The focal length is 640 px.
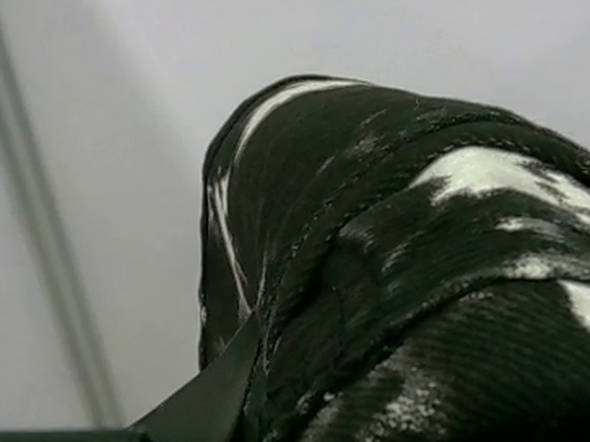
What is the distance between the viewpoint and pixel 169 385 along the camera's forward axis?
0.75 m

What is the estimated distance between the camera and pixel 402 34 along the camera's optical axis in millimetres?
533

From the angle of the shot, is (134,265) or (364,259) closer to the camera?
(364,259)

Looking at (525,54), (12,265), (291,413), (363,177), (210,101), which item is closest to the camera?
(291,413)

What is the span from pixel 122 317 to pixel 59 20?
12.66 inches

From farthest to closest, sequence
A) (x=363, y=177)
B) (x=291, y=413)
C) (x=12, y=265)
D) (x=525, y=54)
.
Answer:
(x=12, y=265) → (x=525, y=54) → (x=363, y=177) → (x=291, y=413)

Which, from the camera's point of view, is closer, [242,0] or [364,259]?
[364,259]

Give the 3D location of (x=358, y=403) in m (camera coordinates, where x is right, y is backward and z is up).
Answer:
(0.006, -0.062, -0.018)

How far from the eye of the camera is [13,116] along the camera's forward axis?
59.9 centimetres

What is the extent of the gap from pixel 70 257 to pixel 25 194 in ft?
0.29

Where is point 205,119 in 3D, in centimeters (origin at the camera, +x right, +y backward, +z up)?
(-8.3, -58.9, 9.3)

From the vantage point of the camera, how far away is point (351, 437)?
0.197 feet

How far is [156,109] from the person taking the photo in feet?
1.94

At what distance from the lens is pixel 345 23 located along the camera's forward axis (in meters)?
0.54

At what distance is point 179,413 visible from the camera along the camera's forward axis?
0.09 metres

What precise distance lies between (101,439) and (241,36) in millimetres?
544

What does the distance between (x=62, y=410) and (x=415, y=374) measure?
2.445ft

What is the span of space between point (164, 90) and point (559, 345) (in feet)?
1.83

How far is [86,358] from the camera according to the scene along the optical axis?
2.413 ft

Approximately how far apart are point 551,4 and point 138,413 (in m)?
0.63

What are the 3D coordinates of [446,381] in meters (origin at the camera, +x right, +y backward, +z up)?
(0.015, -0.060, -0.015)

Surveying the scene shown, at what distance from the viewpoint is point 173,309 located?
0.69 metres

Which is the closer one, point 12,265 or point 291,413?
point 291,413
